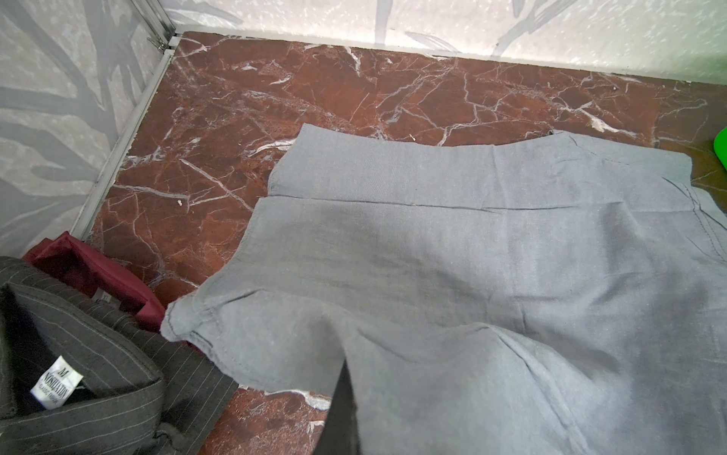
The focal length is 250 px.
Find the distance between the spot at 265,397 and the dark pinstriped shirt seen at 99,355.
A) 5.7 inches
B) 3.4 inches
A
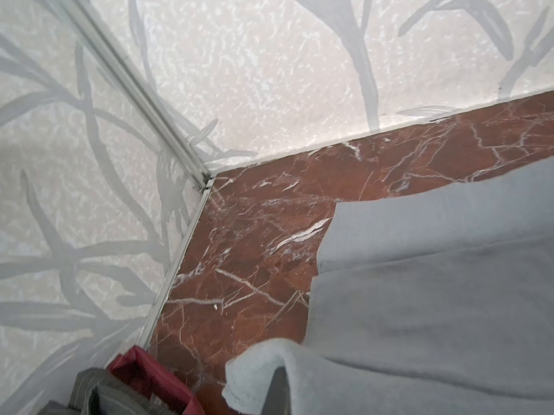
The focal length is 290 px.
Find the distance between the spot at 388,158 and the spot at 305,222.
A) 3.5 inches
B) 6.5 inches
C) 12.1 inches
B
